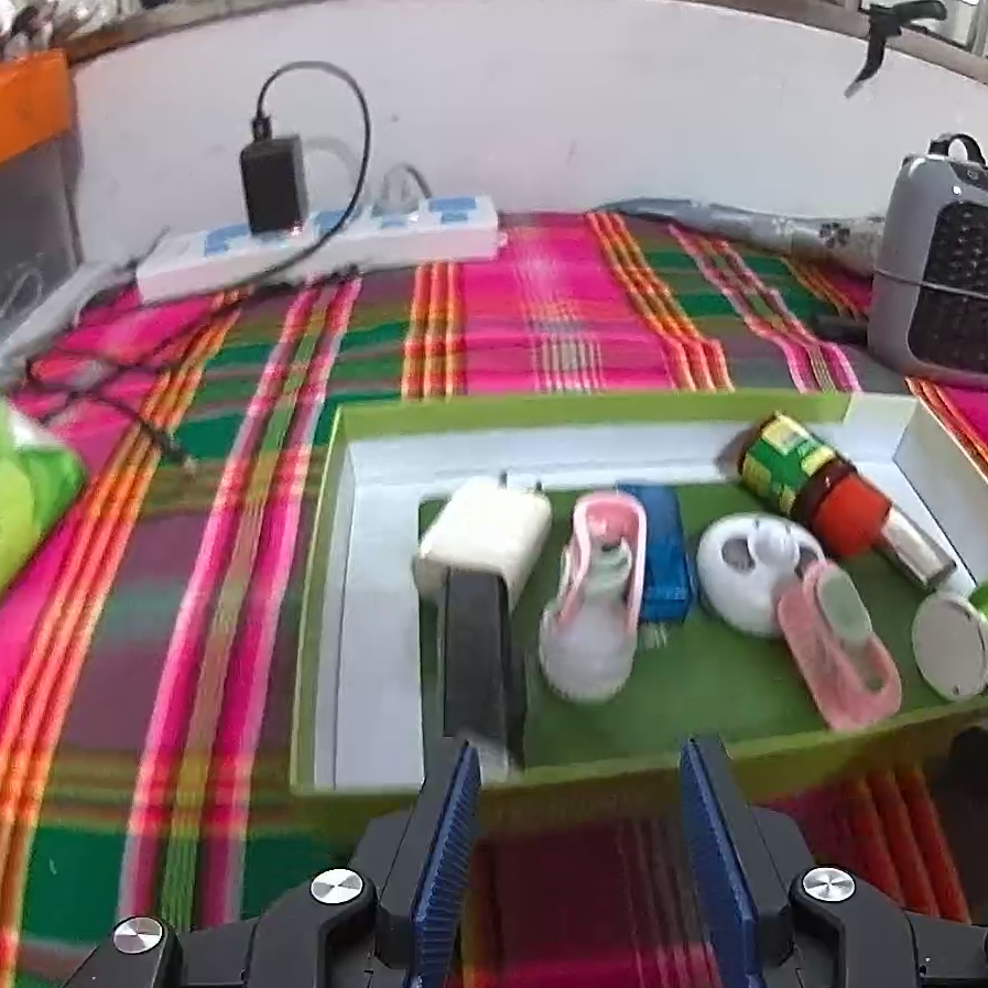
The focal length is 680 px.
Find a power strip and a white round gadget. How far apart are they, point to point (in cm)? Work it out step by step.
Power strip: pixel (463, 231), depth ≈ 39.8 cm
White round gadget: pixel (750, 554), depth ≈ 21.1 cm
Offset across the image ≈ 25.5 cm
Depth offset = 39.8 - 21.1 = 18.7 cm
Straight-line distance = √(offset across the image² + depth offset²) = √(25.5² + 18.7²) = 31.6 cm
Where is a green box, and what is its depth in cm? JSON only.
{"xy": [395, 460], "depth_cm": 24.5}
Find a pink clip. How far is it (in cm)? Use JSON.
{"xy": [854, 679], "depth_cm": 17.8}
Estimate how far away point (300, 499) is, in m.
0.24
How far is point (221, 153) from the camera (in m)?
0.43
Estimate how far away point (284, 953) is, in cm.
6.4
